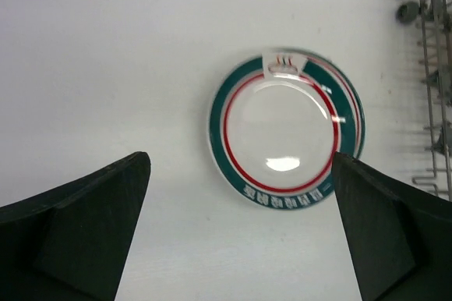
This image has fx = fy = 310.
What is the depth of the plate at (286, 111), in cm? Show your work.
True size: about 21.5 cm
Edges: (237, 191), (331, 63)
Apparent size = sqrt((331 - 237)^2 + (191 - 63)^2) = 159 px
Depth = focal length * true size / apparent size = 310 * 21.5 / 159 = 41.9 cm
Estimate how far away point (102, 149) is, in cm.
37.2
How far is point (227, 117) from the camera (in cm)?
39.4
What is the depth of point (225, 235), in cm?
38.6
